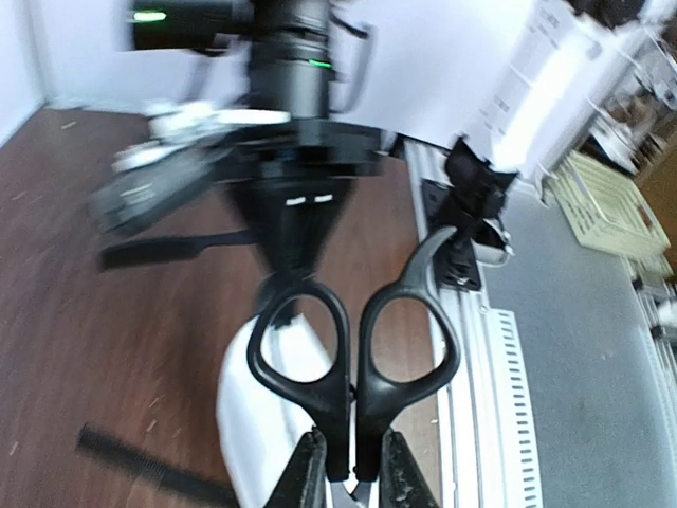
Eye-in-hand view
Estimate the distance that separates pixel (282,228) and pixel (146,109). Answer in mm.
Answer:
About 505 mm.
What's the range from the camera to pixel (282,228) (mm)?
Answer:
190 mm from the camera.
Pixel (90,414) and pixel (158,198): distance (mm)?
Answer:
252 mm or so.
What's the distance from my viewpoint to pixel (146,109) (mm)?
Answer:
Roughly 504 mm from the viewpoint.
